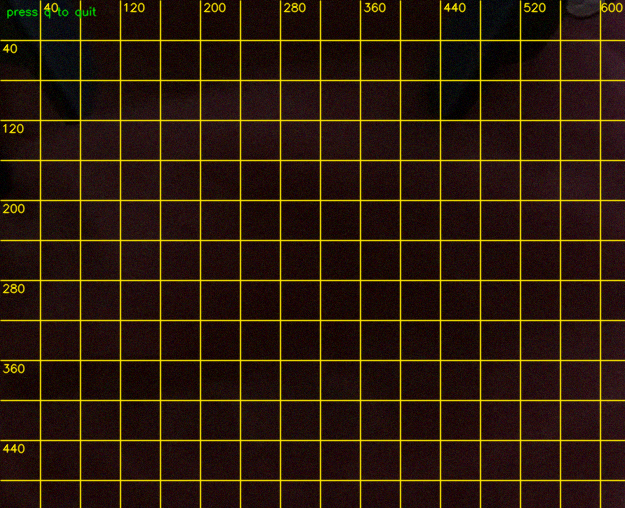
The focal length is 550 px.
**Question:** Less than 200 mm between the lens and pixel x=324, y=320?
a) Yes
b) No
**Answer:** a

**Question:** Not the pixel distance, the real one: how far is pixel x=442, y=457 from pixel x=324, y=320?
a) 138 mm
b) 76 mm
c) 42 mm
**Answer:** c

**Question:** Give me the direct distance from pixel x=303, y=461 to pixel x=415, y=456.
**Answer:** 28 mm

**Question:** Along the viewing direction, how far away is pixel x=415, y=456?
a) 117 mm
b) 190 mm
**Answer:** a

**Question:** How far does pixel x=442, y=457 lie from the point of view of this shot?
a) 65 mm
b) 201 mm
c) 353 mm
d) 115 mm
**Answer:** d

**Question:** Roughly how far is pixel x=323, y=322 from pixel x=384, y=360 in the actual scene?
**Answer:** 17 mm

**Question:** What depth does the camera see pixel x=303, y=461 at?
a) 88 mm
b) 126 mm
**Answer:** b

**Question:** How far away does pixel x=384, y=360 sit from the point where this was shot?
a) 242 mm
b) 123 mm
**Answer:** b

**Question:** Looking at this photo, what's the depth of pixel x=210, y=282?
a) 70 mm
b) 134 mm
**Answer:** b

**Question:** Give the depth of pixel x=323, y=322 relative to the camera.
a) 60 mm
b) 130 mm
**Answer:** b

